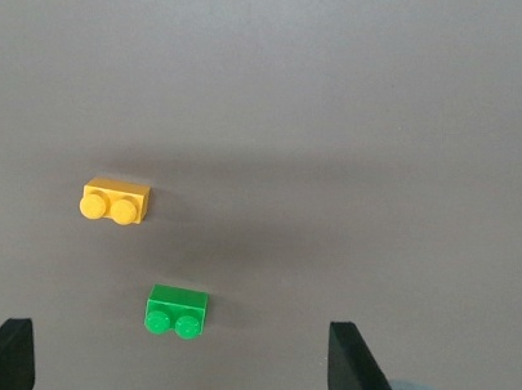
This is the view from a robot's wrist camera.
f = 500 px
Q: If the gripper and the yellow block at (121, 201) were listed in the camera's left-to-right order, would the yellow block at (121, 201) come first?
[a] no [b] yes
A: [b] yes
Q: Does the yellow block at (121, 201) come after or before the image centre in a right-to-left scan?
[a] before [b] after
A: [b] after
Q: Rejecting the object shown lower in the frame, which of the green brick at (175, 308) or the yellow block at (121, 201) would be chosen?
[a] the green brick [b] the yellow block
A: [b] the yellow block
